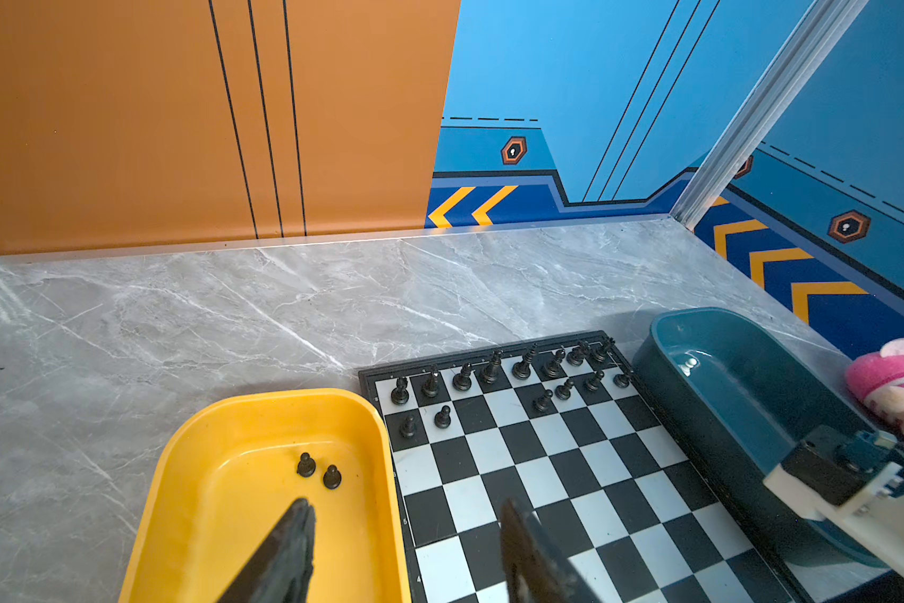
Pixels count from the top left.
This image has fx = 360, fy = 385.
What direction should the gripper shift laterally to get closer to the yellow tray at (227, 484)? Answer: left
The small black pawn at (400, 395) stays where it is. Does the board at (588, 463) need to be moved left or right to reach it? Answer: left
